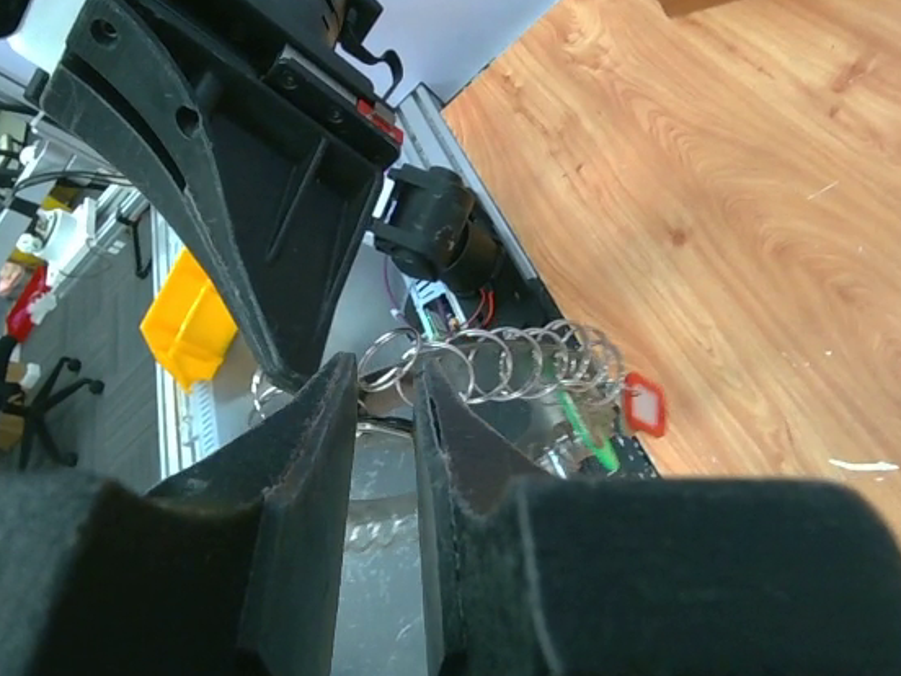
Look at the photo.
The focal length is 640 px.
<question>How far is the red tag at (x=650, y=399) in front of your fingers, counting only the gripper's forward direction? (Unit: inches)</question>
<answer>6.5 inches</answer>
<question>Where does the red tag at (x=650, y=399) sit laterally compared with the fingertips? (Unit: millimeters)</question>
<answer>187 millimeters to the right</answer>
